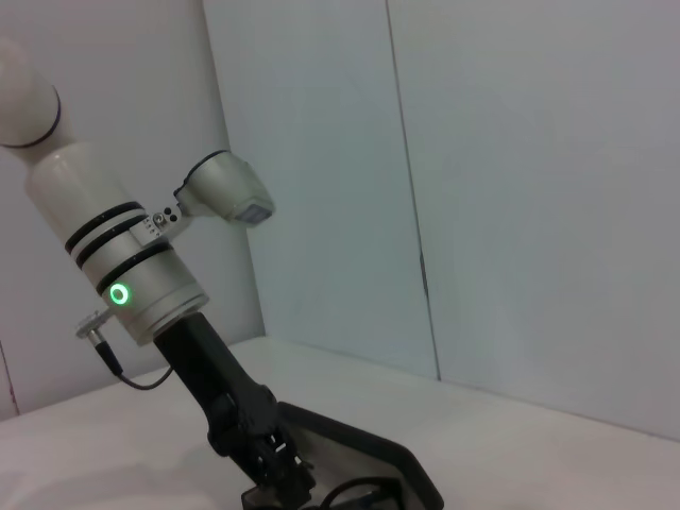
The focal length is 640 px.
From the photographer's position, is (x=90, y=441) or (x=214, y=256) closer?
(x=90, y=441)

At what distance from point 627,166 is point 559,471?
255 mm

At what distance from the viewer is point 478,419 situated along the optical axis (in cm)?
65.1

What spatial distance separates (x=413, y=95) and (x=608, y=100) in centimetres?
22.5

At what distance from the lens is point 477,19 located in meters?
0.606

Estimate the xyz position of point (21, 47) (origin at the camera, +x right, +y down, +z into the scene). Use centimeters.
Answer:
(-45.1, -29.1, 89.9)

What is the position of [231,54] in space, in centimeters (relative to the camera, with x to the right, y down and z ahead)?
(-18.0, -31.4, 100.0)

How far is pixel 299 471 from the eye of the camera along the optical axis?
455mm

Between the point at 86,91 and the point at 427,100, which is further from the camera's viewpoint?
the point at 86,91

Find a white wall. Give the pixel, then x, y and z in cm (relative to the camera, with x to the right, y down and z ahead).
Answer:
(510,191), at (15.6, -6.3, 61.9)

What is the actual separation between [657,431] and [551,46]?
34.1 cm

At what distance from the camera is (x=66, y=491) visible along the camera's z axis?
625 mm

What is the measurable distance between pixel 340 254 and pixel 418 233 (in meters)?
0.162

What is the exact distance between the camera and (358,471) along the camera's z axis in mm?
481

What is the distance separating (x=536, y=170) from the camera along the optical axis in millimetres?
591

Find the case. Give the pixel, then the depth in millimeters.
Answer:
[409, 472], 442 millimeters

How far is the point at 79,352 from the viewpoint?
949 millimetres

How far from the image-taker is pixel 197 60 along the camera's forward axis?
1.060 meters
